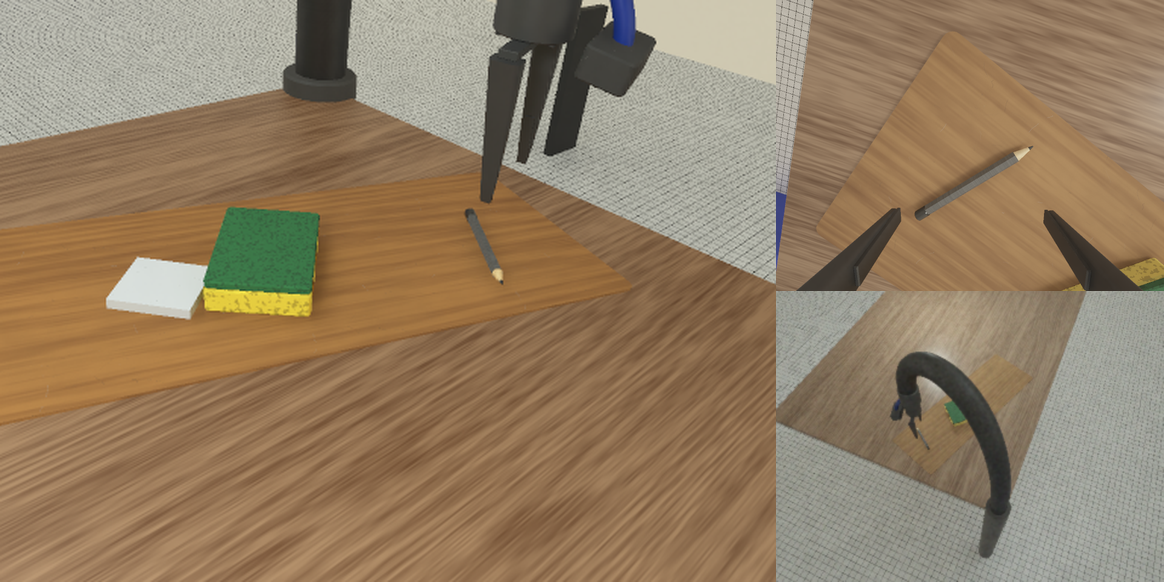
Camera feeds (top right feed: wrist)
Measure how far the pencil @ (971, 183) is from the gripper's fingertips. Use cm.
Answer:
Around 5.7 cm
